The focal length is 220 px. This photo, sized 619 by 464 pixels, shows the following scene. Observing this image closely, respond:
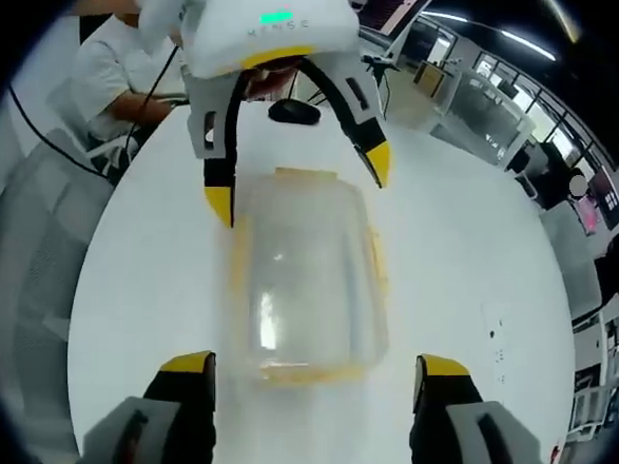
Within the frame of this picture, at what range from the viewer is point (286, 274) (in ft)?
0.749

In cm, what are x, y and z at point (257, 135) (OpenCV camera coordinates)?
(-8.9, -16.9, 35.5)

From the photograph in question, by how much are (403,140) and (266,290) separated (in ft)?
1.402

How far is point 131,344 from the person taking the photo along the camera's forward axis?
15.4 cm

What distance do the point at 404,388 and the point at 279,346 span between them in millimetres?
140

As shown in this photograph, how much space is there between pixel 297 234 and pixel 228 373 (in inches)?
6.61

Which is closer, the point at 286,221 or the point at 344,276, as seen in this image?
the point at 344,276

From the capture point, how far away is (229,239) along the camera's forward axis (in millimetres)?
240

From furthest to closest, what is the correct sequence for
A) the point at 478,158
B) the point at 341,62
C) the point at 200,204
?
1. the point at 478,158
2. the point at 200,204
3. the point at 341,62

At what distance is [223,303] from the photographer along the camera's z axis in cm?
20.1

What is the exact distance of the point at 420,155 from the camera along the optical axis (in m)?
0.417

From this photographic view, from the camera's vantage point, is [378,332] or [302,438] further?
[378,332]

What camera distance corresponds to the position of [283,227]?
25.9 cm

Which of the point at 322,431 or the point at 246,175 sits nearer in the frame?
the point at 322,431

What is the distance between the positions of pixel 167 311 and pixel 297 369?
0.144 m

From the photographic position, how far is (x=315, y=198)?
29.1 cm

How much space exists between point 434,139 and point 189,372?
65.2 centimetres

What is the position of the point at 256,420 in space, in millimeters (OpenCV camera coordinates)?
(-49, 169, 143)

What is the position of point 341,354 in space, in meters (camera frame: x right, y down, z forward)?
(0.031, 0.119, 0.191)

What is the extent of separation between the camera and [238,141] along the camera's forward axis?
0.340 meters

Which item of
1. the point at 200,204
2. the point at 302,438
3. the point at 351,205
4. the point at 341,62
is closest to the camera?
the point at 341,62

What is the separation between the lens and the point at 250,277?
22.0 cm
